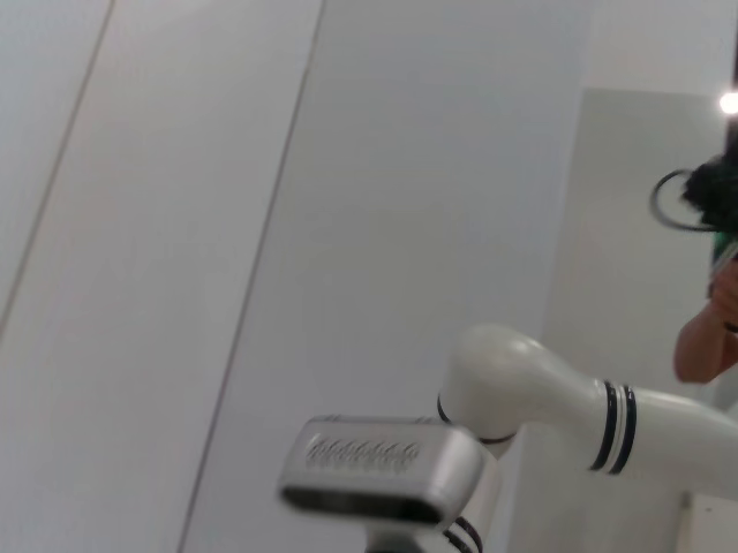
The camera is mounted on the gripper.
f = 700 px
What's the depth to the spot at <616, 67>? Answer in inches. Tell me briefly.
Relative to the camera, the spot at <616, 67> sits at a depth of 78.8 in.
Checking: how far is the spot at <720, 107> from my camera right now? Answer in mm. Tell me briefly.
The camera is separated from the spot at <720, 107> by 1916 mm.
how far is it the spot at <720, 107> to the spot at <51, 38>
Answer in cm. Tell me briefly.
The spot at <51, 38> lies at a distance from the spot at <720, 107> of about 183.8 cm.
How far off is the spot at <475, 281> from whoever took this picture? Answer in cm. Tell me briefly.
The camera is separated from the spot at <475, 281> by 91.3 cm.
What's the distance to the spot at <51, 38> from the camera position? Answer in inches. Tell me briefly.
The depth of the spot at <51, 38> is 22.2 in.
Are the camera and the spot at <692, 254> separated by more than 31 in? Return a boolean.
true
